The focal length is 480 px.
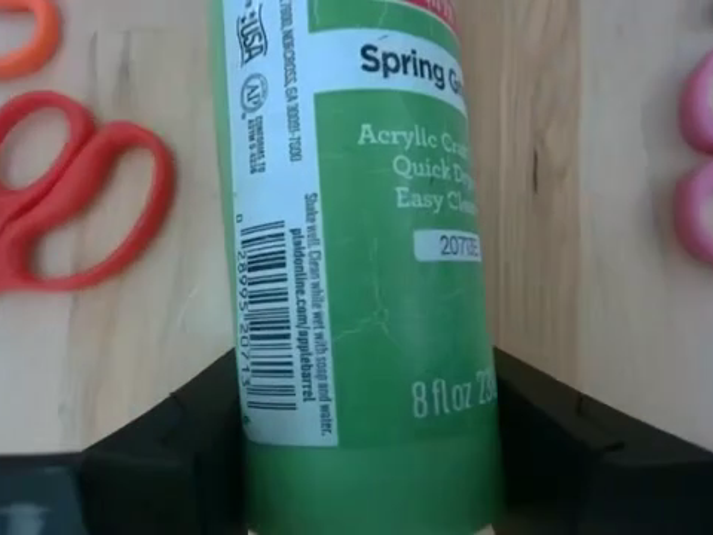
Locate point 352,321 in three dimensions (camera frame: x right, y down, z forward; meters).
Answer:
(-0.001, 0.007, 0.066)

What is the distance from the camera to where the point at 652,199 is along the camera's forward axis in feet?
0.377

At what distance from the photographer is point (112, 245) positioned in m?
0.124

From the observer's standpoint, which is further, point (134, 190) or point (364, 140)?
point (134, 190)

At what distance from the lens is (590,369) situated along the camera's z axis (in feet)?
0.370

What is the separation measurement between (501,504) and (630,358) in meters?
0.056

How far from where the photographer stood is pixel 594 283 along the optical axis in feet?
0.375

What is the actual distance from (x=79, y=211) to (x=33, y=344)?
0.125ft

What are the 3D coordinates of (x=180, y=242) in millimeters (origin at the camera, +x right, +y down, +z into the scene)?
(-46, -6, 123)

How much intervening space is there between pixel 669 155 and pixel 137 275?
0.436ft

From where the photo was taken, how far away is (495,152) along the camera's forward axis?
11.9 centimetres

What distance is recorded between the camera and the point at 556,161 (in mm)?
117

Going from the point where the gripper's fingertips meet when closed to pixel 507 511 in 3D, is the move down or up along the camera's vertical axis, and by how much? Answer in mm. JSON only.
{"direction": "down", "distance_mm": 20}

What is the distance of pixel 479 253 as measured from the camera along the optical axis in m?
0.079

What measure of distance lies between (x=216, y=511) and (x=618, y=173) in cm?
11.0

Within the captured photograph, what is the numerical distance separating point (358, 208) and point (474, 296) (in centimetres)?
2.3

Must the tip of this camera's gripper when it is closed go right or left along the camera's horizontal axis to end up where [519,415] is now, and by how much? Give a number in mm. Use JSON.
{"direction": "right", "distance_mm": 23}

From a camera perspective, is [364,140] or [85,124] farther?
[85,124]

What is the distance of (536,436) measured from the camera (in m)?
0.072

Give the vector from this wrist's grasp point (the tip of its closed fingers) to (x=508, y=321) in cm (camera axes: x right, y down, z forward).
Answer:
(3.3, -0.7, 0.5)

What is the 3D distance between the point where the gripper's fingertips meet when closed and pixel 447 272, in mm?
45

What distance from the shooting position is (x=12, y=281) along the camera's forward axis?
0.122m

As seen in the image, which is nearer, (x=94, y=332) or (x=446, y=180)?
(x=446, y=180)

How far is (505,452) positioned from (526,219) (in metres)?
0.058

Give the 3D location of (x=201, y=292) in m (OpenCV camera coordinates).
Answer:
(-0.040, 0.006, 0.121)
